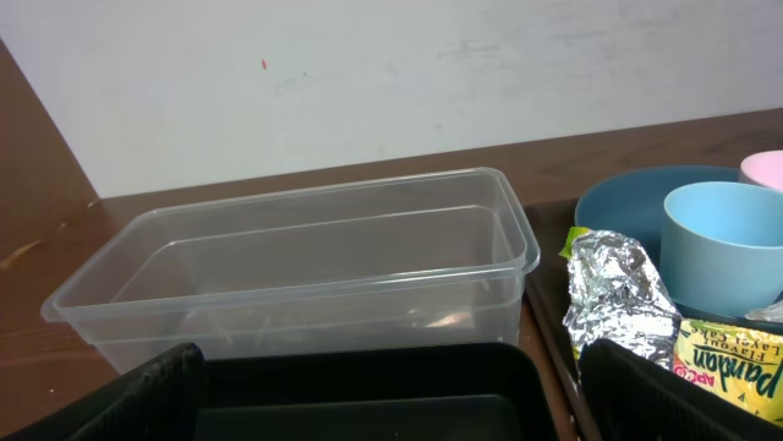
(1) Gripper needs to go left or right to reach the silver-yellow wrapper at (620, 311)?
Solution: Right
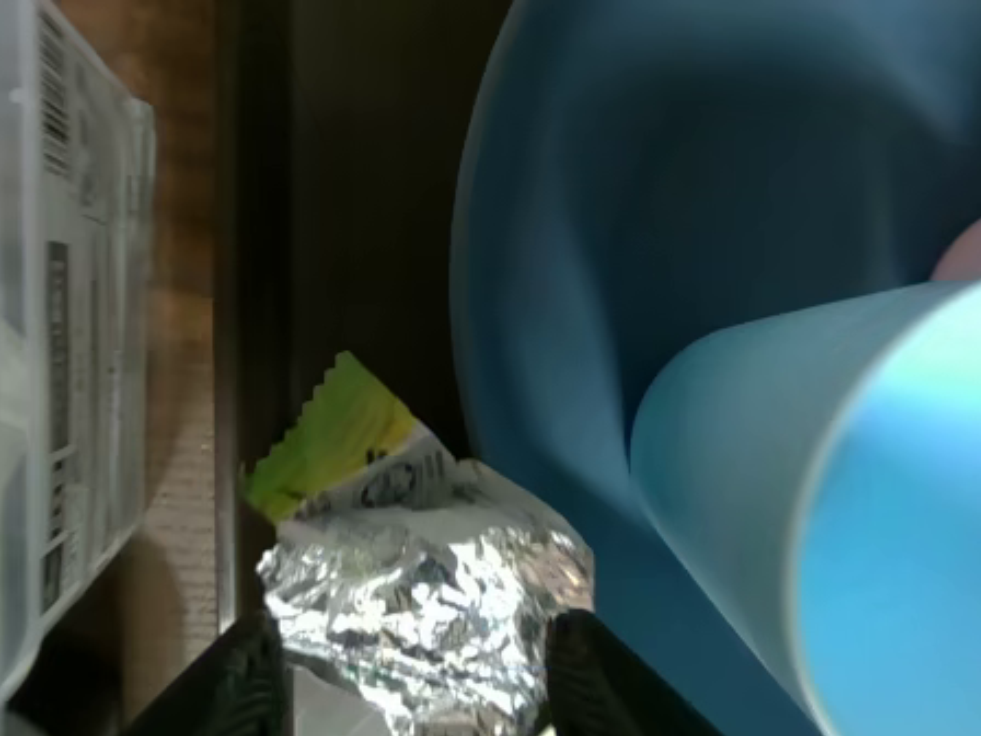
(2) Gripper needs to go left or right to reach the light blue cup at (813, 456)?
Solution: Right
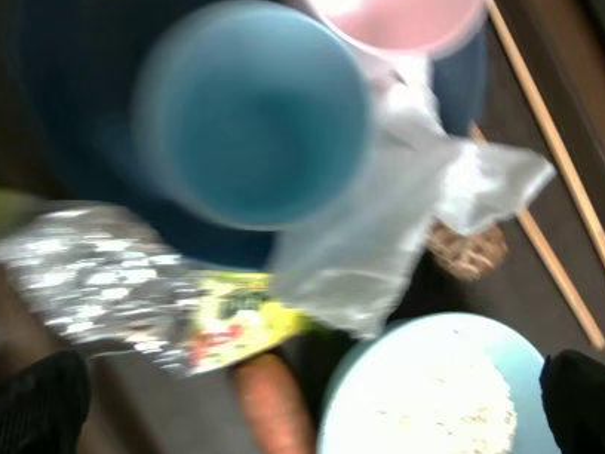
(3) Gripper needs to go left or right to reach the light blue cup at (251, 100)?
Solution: Left
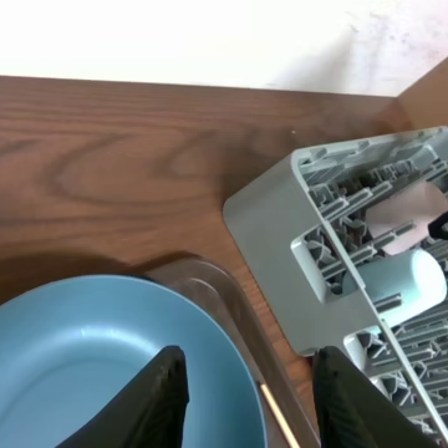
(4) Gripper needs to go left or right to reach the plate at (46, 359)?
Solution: Left
